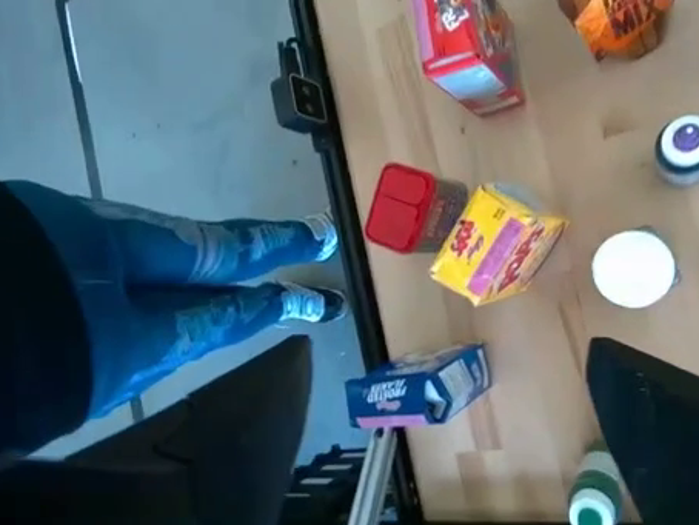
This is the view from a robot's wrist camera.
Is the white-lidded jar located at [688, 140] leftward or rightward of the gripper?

Right

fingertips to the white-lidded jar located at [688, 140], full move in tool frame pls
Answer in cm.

Right 15.0 cm, up 2.7 cm, forward 19.7 cm

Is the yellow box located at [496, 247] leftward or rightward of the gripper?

Right

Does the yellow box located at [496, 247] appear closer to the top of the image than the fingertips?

Yes

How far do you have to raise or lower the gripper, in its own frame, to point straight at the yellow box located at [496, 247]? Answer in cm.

Down 3.8 cm

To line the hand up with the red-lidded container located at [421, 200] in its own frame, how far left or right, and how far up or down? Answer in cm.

Left 0.1 cm, down 2.6 cm

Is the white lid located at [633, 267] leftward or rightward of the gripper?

Right

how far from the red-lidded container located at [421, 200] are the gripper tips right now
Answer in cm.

About 28.2 cm

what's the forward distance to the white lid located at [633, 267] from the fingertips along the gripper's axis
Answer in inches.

About 7.0 in

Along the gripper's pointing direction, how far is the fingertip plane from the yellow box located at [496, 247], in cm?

About 20.1 cm

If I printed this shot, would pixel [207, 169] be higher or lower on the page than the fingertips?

Higher

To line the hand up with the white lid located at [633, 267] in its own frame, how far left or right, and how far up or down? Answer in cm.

Right 12.1 cm, down 4.3 cm

